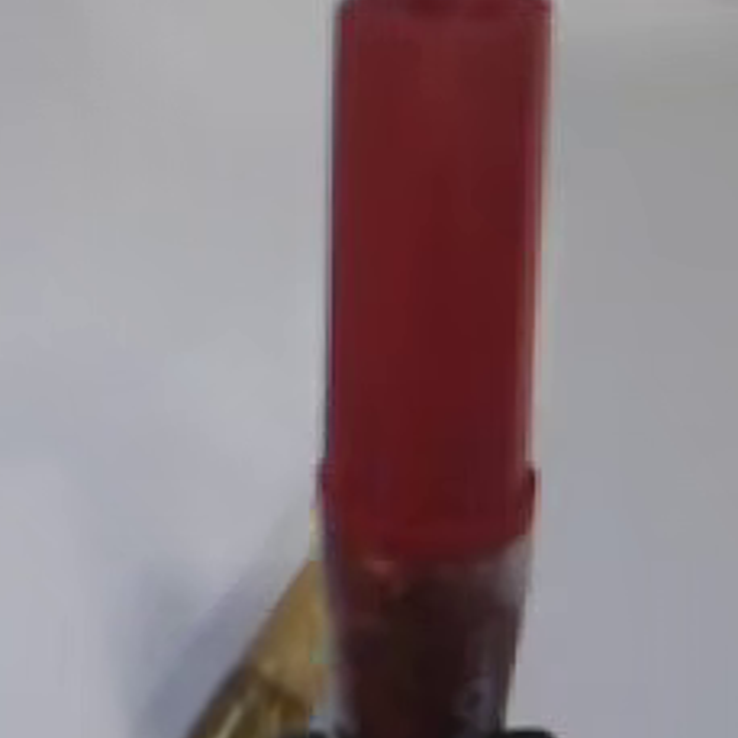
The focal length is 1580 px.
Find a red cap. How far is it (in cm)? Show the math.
Location: (446, 59)
Edges: (333, 265), (536, 272)
Span in the image = sqrt((536 - 333)^2 + (272 - 265)^2) = 203 px
Physical span ≈ 1.2 cm
Depth = focal length * physical span / span in the image = 1580 * 1.2 / 203 = 9.3 cm
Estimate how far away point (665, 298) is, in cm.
25.4
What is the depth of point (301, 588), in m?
0.236
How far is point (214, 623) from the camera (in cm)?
24.6
